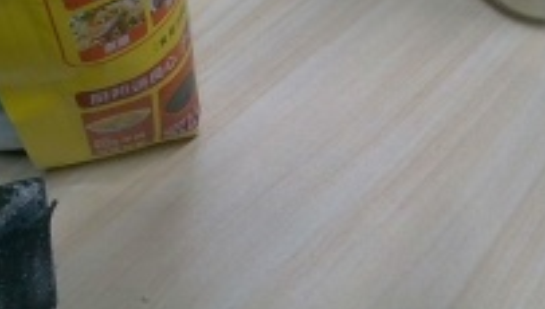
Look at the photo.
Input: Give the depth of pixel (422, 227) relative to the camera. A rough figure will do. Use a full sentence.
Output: Seen from the camera, pixel (422, 227) lies at a depth of 16 centimeters.
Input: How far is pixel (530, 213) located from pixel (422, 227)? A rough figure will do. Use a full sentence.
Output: Measured in 3D, the distance from pixel (530, 213) to pixel (422, 227) is 3 centimeters.
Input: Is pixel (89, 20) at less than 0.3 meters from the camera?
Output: yes
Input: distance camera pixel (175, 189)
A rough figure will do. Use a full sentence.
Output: The z-distance from the camera to pixel (175, 189) is 16 centimeters.
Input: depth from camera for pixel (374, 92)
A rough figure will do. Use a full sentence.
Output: Along the camera's viewing axis, pixel (374, 92) is 20 centimeters out.
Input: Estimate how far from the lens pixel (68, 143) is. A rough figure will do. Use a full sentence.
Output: In this image, the depth of pixel (68, 143) is roughly 14 centimeters.
